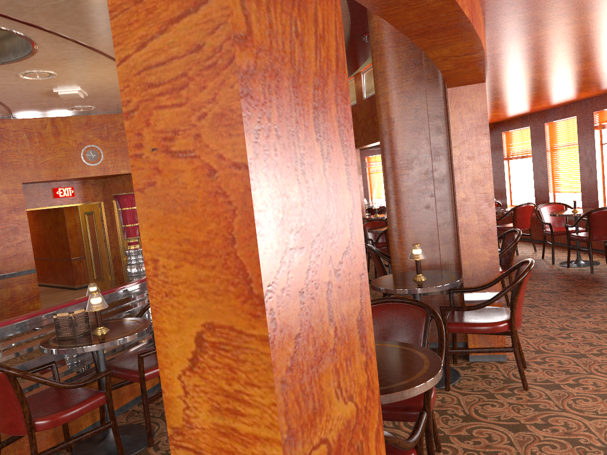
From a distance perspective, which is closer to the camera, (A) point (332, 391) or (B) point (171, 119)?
(B) point (171, 119)

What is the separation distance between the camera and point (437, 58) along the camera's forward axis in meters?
2.75

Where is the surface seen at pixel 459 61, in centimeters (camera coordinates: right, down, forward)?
(87, -96, 291)

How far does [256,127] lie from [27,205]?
10223 mm

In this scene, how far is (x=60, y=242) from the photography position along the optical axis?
12611mm

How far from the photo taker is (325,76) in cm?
96

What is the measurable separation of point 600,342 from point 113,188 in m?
9.13

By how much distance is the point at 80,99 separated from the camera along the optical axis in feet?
27.4

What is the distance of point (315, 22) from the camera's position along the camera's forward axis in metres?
0.94

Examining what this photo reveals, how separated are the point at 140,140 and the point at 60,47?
5.53 meters

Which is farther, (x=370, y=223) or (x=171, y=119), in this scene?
(x=370, y=223)

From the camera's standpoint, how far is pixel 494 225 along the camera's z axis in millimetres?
3841

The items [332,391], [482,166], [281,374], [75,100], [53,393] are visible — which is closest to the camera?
[281,374]

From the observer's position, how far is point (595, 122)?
7545 millimetres

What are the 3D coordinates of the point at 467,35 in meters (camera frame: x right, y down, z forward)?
(0.73, -0.89, 2.34)

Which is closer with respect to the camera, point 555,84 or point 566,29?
point 566,29

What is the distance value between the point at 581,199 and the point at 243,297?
28.4ft

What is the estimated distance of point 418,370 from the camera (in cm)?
201

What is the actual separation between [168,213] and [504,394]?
3107 millimetres

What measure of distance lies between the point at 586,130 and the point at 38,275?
12919 mm

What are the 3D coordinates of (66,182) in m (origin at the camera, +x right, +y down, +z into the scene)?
(-4.61, -1.02, 10.23)

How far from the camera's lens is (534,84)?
5.50 meters

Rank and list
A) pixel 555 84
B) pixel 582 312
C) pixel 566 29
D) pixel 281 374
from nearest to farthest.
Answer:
pixel 281 374, pixel 566 29, pixel 582 312, pixel 555 84
